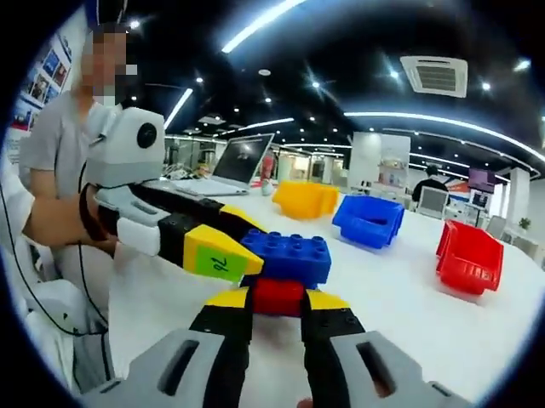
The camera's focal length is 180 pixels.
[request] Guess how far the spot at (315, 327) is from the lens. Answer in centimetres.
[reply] Around 6.2 centimetres
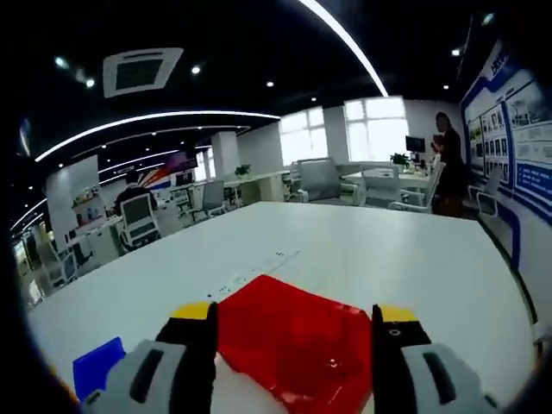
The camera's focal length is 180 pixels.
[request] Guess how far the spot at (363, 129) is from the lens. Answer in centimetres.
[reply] Around 383.5 centimetres
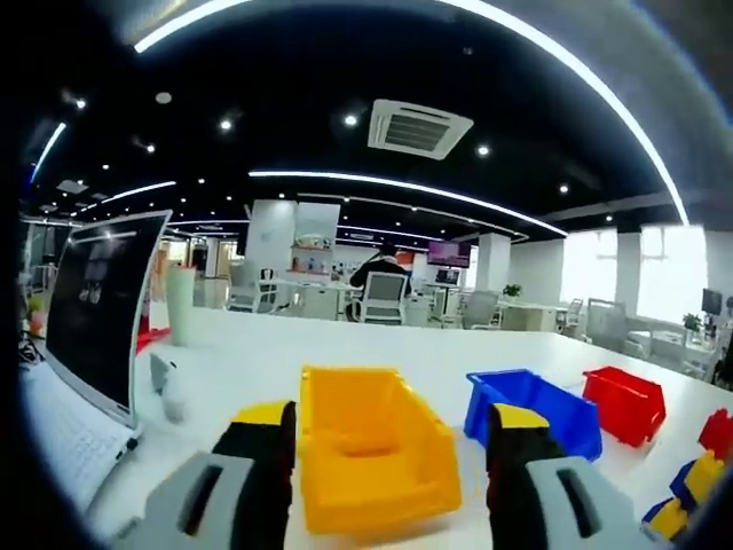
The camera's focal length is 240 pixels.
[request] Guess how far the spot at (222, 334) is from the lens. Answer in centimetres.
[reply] Around 54.5 centimetres
